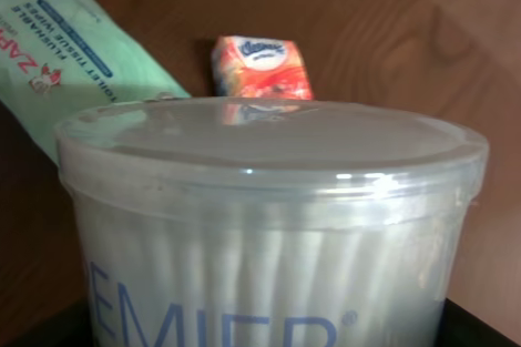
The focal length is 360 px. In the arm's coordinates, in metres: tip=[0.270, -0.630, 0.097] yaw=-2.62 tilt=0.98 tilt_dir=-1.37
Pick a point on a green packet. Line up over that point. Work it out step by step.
Green packet: pixel (23, 31)
Spot straight below the gripper: (255, 305)
Offset right in the picture ~ -0.090 m
Offset up in the picture ~ 0.119 m
Picture right, in the arm's axes = (cos(yaw), sin(yaw)) = (cos(-2.62), sin(-2.62)) = (-0.867, -0.498)
Picture up, in the arm's axes = (-sin(yaw), cos(yaw)) = (0.498, -0.867)
Move = offset right * picture right + offset up * picture up = -0.090 * (-0.867, -0.498) + 0.119 * (0.498, -0.867) = (0.137, -0.058) m
Target = tip + move = (0.270, -0.630) + (0.137, -0.058) = (0.407, -0.688) m
Distance to move = sqrt(0.137**2 + (-0.058)**2) = 0.149 m
Already lined up (within 0.02 m)? 0.149 >= 0.02, so no
